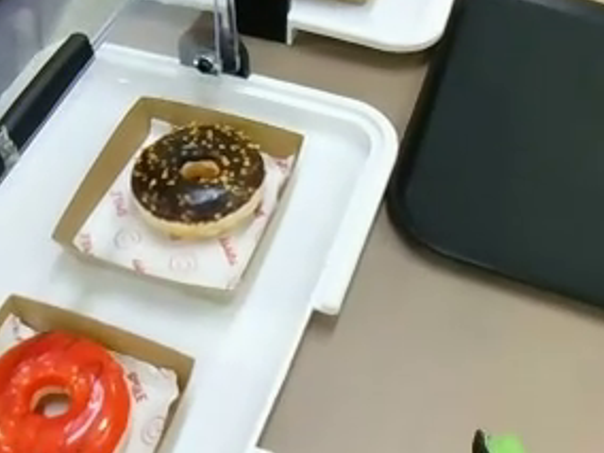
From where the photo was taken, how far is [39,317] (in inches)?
18.11

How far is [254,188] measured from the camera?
52.4 centimetres

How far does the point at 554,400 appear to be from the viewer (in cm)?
46.4

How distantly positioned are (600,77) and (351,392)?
381mm

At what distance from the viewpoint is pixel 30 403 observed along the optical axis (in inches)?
16.29

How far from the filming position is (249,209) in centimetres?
51.9

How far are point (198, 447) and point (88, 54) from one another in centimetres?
23.2

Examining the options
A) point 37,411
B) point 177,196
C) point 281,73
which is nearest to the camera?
point 37,411

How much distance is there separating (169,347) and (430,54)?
367mm

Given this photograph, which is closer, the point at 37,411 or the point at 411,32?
the point at 37,411

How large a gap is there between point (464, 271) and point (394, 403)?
113 mm

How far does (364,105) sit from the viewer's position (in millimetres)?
581

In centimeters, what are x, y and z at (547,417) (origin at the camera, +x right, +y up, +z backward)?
(15.6, -11.8, -45.7)

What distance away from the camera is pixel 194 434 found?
438 millimetres

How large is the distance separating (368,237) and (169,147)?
0.16 meters

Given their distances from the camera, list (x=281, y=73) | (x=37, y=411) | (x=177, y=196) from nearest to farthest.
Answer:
(x=37, y=411)
(x=177, y=196)
(x=281, y=73)

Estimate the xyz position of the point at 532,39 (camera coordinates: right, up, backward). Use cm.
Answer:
(21.3, 17.1, -67.2)

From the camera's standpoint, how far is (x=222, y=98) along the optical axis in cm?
59.1

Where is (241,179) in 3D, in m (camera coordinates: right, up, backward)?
(-0.041, 0.032, -0.527)

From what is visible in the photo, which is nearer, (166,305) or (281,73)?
(166,305)

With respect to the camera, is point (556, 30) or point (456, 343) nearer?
point (456, 343)

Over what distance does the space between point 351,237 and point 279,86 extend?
154mm

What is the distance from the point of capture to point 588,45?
0.67 meters
